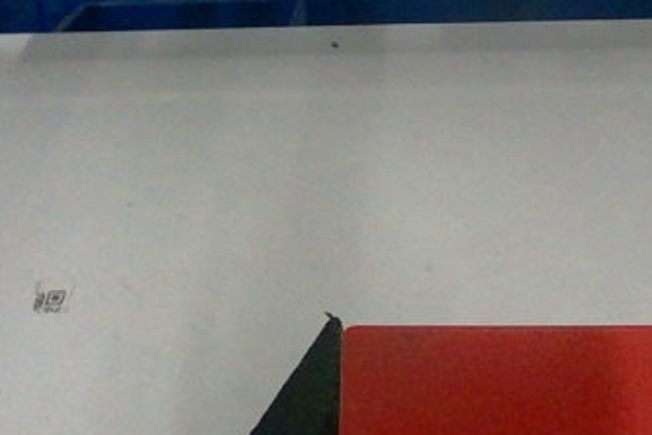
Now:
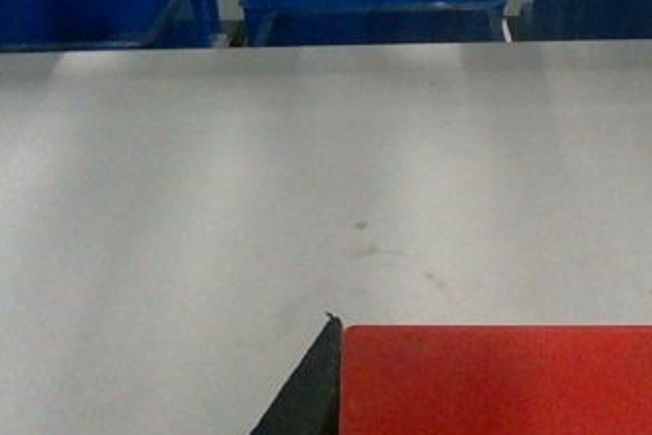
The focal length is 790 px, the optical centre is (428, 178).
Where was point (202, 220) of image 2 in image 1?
out of view
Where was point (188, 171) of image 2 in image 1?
out of view
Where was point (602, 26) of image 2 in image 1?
[328, 17]
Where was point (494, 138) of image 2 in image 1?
[3, 129]
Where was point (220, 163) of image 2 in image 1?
out of view
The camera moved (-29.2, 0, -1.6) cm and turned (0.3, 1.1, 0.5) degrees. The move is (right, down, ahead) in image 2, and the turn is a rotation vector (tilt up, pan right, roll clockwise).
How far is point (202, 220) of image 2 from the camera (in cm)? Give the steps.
In image 1: out of view, so can't triangulate
Depth: about 41.1 cm
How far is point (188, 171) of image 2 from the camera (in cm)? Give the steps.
In image 1: out of view, so can't triangulate
Depth: about 44.0 cm
